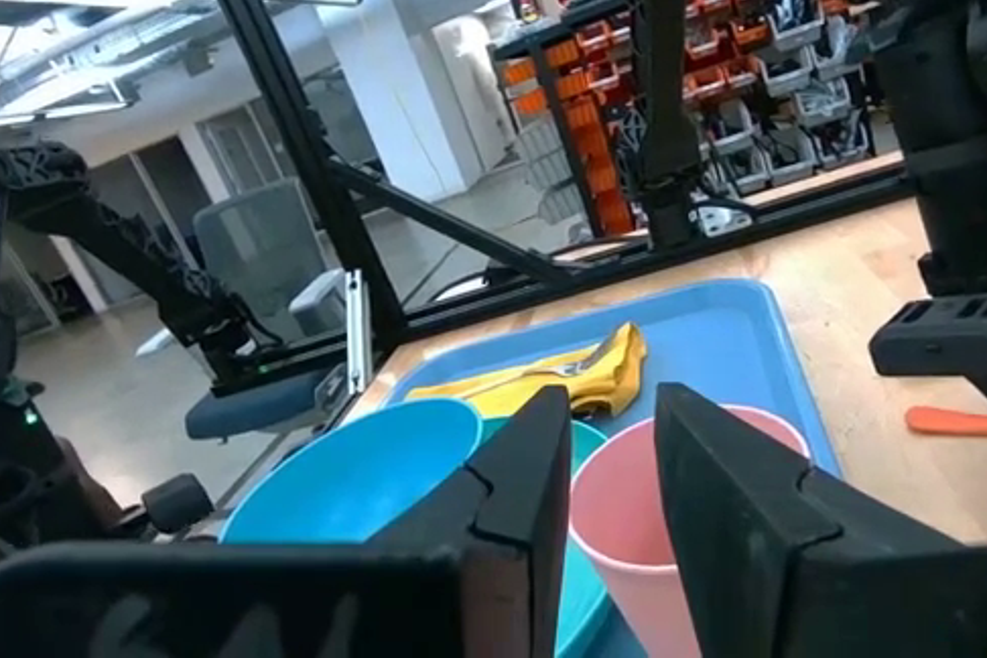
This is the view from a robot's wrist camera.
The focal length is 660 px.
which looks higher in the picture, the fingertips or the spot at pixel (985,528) the fingertips
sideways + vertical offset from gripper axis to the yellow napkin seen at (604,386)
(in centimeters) 2.9 cm to the right, 16.0 cm down
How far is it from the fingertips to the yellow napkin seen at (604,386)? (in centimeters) around 34.3 cm
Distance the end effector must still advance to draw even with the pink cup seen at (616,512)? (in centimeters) around 9.5 cm
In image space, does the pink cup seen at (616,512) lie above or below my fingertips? below
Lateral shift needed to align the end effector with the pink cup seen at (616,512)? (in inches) 0.6 in to the right
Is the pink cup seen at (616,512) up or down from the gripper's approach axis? down
